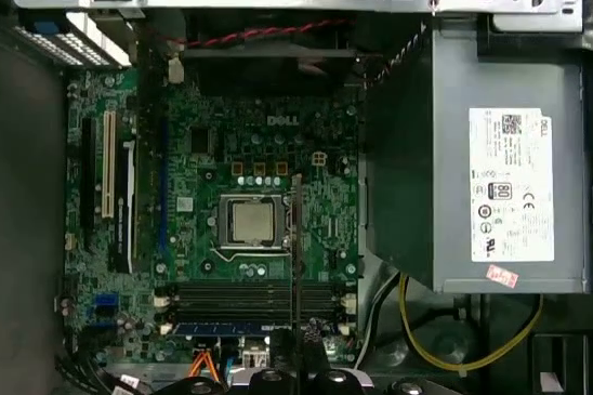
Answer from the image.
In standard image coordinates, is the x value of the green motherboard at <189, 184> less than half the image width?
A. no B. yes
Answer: B.
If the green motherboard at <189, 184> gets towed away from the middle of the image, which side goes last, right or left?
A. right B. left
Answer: A.
